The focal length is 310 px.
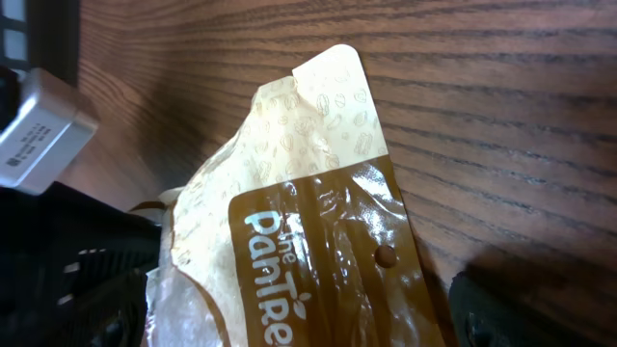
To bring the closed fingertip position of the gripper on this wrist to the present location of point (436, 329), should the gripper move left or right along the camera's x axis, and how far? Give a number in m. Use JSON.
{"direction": "right", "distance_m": 0.043}

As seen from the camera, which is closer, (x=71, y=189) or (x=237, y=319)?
(x=237, y=319)

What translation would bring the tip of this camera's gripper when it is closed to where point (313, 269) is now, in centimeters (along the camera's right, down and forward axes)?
(0.3, 0.2, 2.2)

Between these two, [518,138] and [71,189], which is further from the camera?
[71,189]

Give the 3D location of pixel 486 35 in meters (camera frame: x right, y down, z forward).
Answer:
(0.051, -0.039, 0.088)

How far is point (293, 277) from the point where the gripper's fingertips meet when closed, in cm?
2.4

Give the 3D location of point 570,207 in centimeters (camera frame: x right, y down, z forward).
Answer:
(6.7, 0.9, 7.8)

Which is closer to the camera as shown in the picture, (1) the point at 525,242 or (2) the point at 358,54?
(1) the point at 525,242

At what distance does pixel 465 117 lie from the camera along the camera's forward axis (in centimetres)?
9.3

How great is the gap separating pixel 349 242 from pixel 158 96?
0.597ft

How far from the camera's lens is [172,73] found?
0.209 m

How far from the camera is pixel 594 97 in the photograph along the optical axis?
0.074 meters

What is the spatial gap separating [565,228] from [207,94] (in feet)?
0.562

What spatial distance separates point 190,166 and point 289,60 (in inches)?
4.06

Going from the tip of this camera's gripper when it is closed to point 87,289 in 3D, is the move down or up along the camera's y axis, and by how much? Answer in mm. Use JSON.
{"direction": "down", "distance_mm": 32}

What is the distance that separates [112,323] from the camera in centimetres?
7.9

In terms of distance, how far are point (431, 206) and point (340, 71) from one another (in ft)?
0.195

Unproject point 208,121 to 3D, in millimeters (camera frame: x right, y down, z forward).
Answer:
(-57, -29, 183)

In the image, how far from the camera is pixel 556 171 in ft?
0.261

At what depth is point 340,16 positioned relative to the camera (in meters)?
0.119

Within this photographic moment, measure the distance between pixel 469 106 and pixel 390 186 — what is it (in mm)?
35

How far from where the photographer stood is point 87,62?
32.8 cm

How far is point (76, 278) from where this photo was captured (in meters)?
0.165

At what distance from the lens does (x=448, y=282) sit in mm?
99

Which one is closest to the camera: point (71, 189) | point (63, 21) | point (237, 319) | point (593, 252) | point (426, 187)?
point (593, 252)

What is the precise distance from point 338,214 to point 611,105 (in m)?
0.081

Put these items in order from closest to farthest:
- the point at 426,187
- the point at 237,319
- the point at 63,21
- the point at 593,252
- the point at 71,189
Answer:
1. the point at 593,252
2. the point at 426,187
3. the point at 237,319
4. the point at 71,189
5. the point at 63,21
